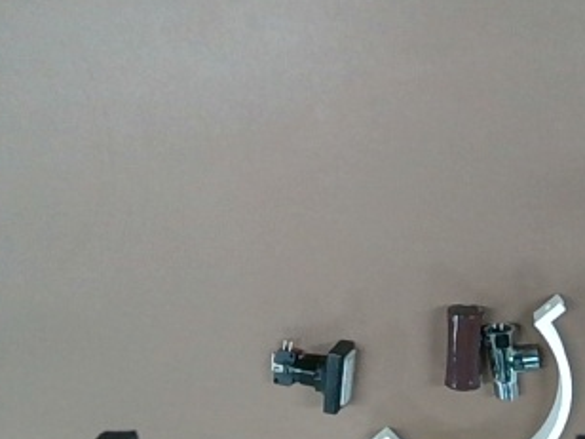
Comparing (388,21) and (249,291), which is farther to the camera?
(249,291)

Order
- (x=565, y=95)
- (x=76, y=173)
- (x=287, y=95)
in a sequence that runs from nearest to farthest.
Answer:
(x=565, y=95) → (x=287, y=95) → (x=76, y=173)

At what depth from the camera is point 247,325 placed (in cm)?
60.6

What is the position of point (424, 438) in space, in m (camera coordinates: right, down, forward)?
(0.107, 0.177, 0.592)

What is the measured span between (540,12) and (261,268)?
291 mm

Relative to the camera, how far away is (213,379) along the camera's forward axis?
0.620 m

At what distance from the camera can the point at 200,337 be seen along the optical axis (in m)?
0.616

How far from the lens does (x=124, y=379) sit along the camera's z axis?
63.5 cm

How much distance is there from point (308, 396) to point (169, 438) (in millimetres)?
124

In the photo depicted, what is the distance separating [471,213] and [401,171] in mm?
63

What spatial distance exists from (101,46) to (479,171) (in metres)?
0.307

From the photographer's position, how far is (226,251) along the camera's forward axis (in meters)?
0.599

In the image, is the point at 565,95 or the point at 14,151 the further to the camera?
the point at 14,151

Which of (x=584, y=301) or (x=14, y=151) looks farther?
(x=14, y=151)

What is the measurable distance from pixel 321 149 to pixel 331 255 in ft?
0.275

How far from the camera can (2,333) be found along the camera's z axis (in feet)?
2.131

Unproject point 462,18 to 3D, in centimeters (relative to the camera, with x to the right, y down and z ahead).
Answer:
(12.6, -15.0, 53.1)

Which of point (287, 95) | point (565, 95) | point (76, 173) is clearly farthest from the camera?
point (76, 173)

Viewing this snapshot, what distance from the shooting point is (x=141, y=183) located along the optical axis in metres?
0.603

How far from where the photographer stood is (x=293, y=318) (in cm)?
59.7

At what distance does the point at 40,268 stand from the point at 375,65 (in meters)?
0.317

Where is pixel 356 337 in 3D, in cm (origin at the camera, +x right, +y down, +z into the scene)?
(5.2, 9.4, 59.0)

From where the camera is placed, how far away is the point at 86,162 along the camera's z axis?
60.9cm
